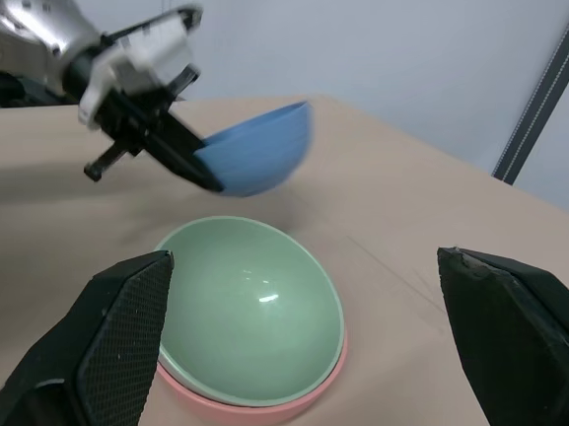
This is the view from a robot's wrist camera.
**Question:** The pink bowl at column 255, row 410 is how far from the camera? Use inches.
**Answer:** 8.1in

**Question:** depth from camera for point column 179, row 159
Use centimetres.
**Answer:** 29.6cm

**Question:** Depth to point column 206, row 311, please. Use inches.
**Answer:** 11.1in

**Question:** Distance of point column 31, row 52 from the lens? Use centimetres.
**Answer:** 26.5cm

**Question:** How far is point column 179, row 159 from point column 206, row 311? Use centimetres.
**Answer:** 11.7cm

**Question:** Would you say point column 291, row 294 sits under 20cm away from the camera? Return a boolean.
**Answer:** false

